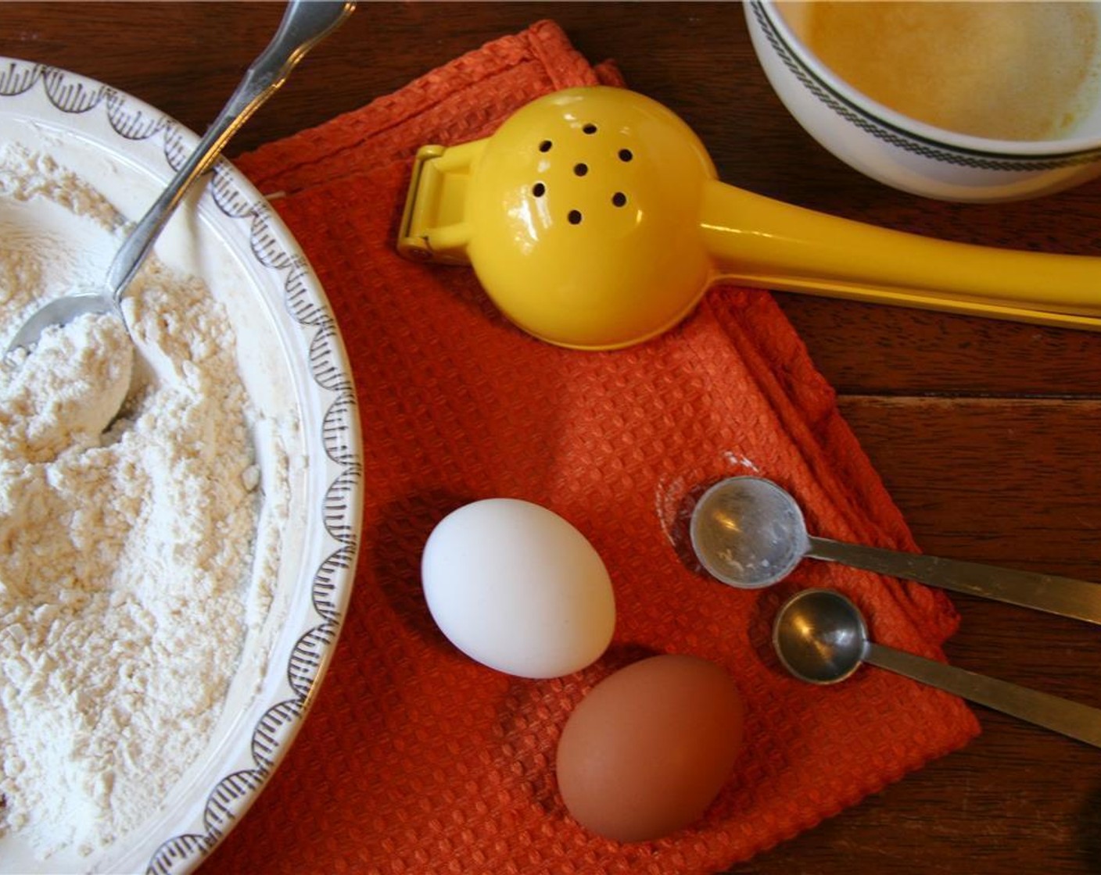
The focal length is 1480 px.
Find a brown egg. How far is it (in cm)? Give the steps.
Pixel: (650, 748)
Endpoints: (578, 820), (726, 673)
Apparent span = √((726 - 578)² + (820 - 673)²) = 209 px
Physical span ≈ 5.5 cm
Distance = focal length × physical span / apparent span = 1480 × 5.5 / 209 = 38.9 cm
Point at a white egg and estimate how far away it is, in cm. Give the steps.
Pixel: (518, 589)
Endpoints: (434, 530), (606, 648)
Apparent span = √((606 - 434)² + (648 - 530)²) = 209 px
Physical span ≈ 5.6 cm
Distance = focal length × physical span / apparent span = 1480 × 5.6 / 209 = 39.7 cm
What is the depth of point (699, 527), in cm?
42.6
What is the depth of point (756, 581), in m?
0.42
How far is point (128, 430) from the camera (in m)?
0.42
